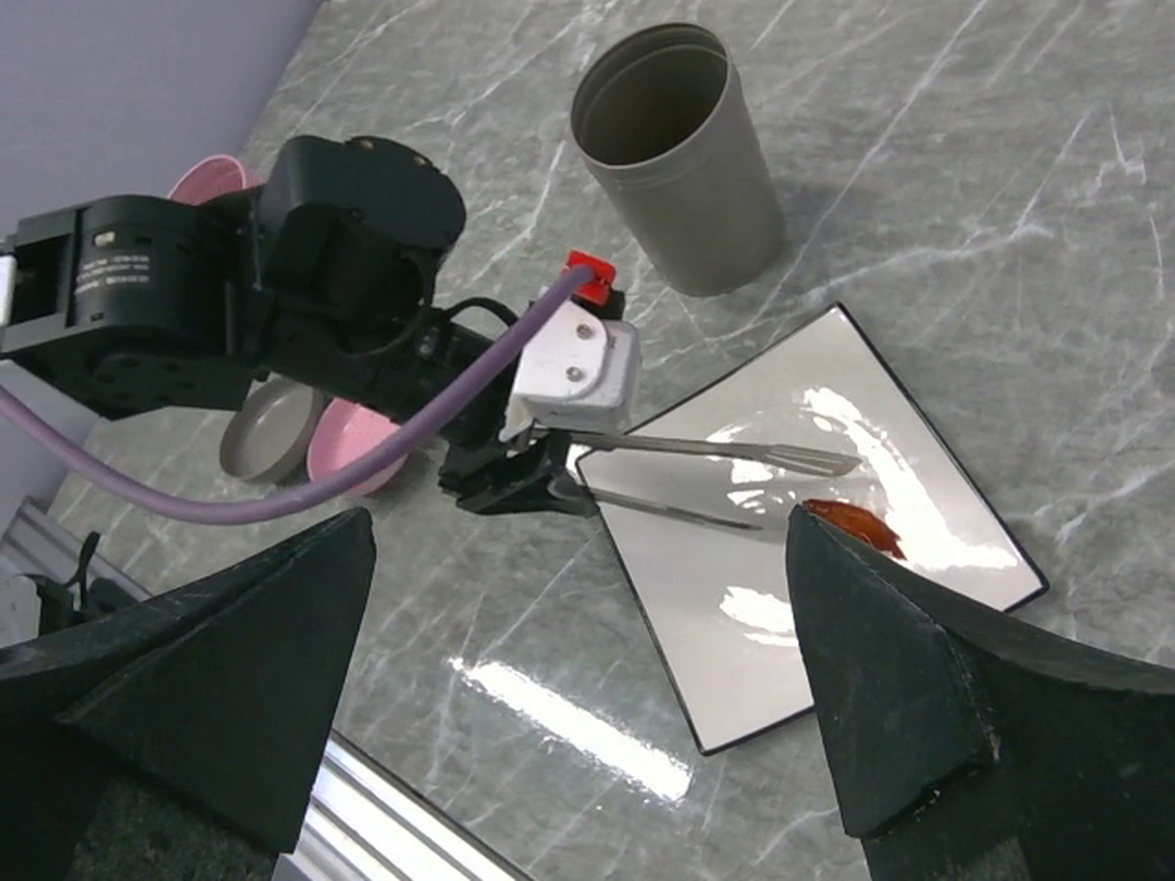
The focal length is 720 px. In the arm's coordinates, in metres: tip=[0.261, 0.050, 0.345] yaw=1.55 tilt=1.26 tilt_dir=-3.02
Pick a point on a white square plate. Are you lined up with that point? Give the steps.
White square plate: at (711, 586)
Going straight down, the gripper lands at: (822, 646)
Error right in the picture ~ -0.064 m
Error up in the picture ~ 0.038 m
Picture right, in the arm's axes = (cos(yaw), sin(yaw)) = (cos(1.55), sin(1.55)) = (0.021, 1.000)
Picture up, in the arm's axes = (-sin(yaw), cos(yaw)) = (-1.000, 0.021)
Move = error right * picture right + error up * picture up = -0.064 * (0.021, 1.000) + 0.038 * (-1.000, 0.021) = (-0.039, -0.063) m
New position = tip + move = (0.261, 0.050) + (-0.039, -0.063) = (0.222, -0.013) m
Distance to move = sqrt((-0.039)**2 + (-0.063)**2) = 0.074 m
Lined up (within 0.02 m)? 0.074 >= 0.02, so no
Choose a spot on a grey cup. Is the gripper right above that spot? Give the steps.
Grey cup: at (663, 133)
Going straight down, the gripper lands at: (822, 646)
Error right in the picture ~ -0.062 m
Error up in the picture ~ 0.342 m
Picture right, in the arm's axes = (cos(yaw), sin(yaw)) = (cos(1.55), sin(1.55)) = (0.021, 1.000)
Picture up, in the arm's axes = (-sin(yaw), cos(yaw)) = (-1.000, 0.021)
Move = error right * picture right + error up * picture up = -0.062 * (0.021, 1.000) + 0.342 * (-1.000, 0.021) = (-0.343, -0.055) m
New position = tip + move = (0.261, 0.050) + (-0.343, -0.055) = (-0.082, -0.005) m
Distance to move = sqrt((-0.343)**2 + (-0.055)**2) = 0.347 m
Lined up (within 0.02 m)? 0.347 >= 0.02, so no
